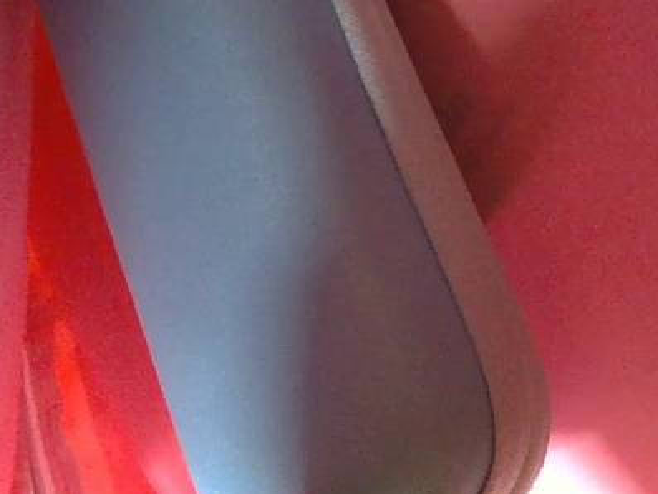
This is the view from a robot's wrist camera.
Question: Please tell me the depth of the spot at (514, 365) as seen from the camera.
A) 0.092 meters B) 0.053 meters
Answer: A) 0.092 meters

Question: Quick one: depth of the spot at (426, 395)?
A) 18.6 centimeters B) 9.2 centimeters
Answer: B) 9.2 centimeters

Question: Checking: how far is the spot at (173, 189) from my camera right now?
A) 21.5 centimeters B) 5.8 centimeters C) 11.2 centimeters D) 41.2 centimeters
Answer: C) 11.2 centimeters

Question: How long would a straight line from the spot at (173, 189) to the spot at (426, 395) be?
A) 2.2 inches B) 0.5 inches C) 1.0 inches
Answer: A) 2.2 inches

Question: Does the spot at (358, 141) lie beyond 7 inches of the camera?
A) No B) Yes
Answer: A) No

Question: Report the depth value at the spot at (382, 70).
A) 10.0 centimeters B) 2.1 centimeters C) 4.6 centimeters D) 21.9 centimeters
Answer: A) 10.0 centimeters

